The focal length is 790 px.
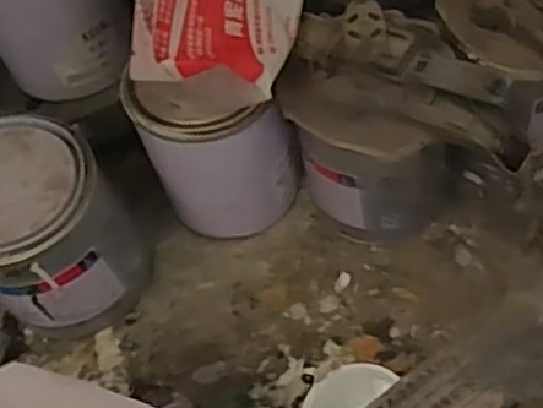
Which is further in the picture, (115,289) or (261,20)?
(115,289)

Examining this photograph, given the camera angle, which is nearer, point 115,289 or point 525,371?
point 525,371

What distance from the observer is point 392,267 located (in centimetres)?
59.9

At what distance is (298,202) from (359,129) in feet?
0.496

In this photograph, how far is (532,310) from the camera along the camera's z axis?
0.251 meters

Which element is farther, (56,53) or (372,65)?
(56,53)

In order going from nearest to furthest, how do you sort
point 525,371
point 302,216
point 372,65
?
point 525,371, point 372,65, point 302,216

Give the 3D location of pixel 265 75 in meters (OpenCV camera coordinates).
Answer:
(-0.003, -0.074, 0.459)

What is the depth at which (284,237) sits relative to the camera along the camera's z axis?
61.5cm

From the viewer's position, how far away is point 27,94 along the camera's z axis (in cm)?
64.8

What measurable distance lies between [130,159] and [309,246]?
16.5cm

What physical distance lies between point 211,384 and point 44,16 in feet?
0.928

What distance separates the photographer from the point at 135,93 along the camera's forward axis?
0.543 m

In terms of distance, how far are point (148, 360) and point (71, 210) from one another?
14.1cm

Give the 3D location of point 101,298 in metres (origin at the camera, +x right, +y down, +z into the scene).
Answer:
(-0.116, 0.066, 0.564)

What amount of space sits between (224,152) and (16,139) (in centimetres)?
13.3

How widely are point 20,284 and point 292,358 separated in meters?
0.189

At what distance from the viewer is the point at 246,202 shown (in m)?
0.579

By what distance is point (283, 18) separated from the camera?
0.500 m

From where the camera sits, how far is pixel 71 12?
1.914 feet

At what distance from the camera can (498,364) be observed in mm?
260

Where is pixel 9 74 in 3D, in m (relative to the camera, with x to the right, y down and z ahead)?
(-0.205, -0.103, 0.653)

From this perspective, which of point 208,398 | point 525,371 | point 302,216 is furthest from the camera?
point 302,216
